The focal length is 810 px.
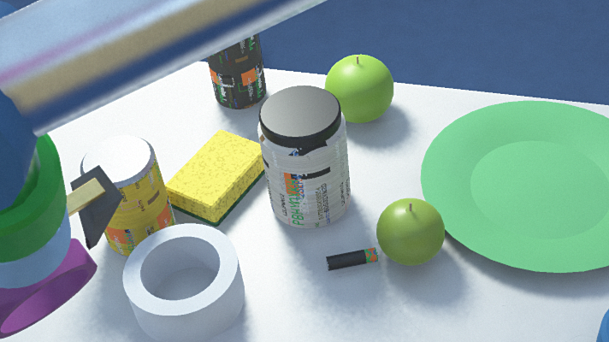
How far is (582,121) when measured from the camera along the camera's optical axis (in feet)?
2.945

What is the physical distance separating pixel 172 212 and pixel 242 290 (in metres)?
0.125

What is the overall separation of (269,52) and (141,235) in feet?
6.084

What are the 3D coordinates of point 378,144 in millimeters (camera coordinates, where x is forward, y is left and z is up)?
(922, -84, 30)

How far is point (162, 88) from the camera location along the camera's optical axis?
103.3 centimetres

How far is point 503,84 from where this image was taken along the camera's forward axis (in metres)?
2.391

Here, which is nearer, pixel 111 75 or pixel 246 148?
pixel 111 75

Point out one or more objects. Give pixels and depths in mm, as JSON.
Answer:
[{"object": "can", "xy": [136, 188], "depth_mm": 769}, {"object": "battery", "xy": [351, 258], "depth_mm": 792}]

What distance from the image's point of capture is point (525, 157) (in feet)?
2.889

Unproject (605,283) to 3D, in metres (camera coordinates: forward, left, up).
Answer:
(0.761, -0.281, -0.105)

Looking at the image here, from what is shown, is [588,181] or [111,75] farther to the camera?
[588,181]

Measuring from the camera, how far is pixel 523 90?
236.3cm

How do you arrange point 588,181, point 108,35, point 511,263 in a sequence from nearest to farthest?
1. point 108,35
2. point 511,263
3. point 588,181

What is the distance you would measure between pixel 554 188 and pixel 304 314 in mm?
296

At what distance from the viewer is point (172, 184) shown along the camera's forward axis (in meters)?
0.861

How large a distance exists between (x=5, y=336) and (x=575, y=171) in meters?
0.584

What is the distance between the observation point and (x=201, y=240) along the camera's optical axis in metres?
0.784

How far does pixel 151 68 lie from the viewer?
0.315m
